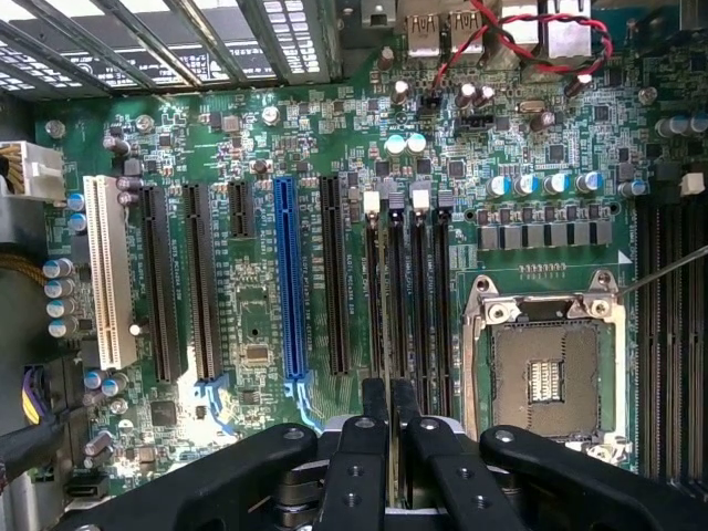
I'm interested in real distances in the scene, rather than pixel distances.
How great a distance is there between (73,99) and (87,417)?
15.2 cm

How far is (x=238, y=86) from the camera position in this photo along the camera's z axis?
200 millimetres

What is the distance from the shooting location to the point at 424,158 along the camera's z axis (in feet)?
0.656

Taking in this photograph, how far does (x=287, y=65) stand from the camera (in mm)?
178

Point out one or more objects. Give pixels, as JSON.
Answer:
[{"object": "thin dark-green ram", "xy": [389, 454]}]

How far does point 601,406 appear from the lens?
8.09 inches

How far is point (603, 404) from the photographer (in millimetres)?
206

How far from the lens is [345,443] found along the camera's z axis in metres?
0.101

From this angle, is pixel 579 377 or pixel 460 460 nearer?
pixel 460 460

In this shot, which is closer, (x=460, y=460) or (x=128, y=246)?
(x=460, y=460)

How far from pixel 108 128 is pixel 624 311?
10.06 inches

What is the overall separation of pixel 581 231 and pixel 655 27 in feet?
0.307

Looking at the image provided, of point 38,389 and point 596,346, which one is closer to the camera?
point 38,389

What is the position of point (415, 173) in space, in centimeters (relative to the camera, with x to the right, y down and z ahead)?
(2.9, -4.5, 20.1)

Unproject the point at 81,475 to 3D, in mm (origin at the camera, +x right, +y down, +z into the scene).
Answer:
(-132, 100, 210)

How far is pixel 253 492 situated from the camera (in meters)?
0.091

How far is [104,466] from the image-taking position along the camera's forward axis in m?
0.212

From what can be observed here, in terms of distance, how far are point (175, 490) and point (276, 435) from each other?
0.088 feet
